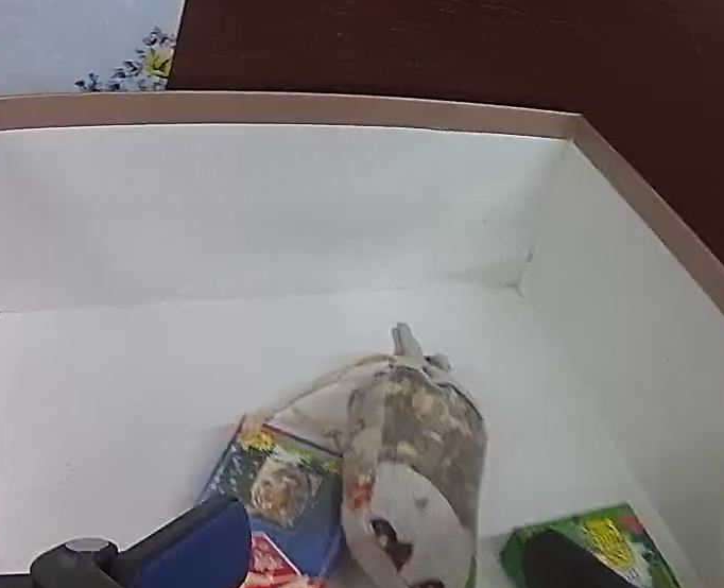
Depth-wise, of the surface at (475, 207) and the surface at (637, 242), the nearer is the surface at (637, 242).
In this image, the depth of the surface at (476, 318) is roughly 44.5 centimeters.
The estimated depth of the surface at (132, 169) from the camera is 35.1 centimeters.
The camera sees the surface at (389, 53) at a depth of 36.4 centimeters.
